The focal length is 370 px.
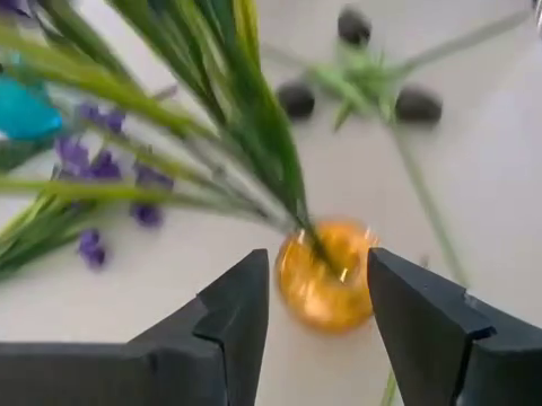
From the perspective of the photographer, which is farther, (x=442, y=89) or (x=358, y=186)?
(x=442, y=89)

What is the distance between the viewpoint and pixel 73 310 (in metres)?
0.301

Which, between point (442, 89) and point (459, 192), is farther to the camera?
point (442, 89)

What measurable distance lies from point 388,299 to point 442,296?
0.68 inches

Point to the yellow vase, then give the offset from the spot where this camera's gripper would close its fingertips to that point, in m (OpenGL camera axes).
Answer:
(326, 276), offset (0.019, -0.022, -0.100)

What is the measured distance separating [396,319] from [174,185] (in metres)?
0.297

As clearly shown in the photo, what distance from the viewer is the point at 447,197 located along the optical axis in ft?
1.090

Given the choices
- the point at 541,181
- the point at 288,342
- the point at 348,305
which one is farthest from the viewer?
the point at 541,181

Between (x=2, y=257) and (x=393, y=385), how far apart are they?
1.083 feet

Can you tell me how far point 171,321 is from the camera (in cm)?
6.4

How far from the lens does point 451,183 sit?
13.35 inches

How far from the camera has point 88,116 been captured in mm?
392

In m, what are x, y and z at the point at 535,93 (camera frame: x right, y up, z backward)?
(0.282, 0.117, -0.378)

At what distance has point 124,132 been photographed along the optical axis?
1.257 ft

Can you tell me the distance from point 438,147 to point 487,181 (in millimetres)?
55

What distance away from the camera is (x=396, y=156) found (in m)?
0.355

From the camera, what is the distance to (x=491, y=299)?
289mm

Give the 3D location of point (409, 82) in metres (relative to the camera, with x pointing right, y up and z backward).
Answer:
(0.151, 0.131, -0.394)
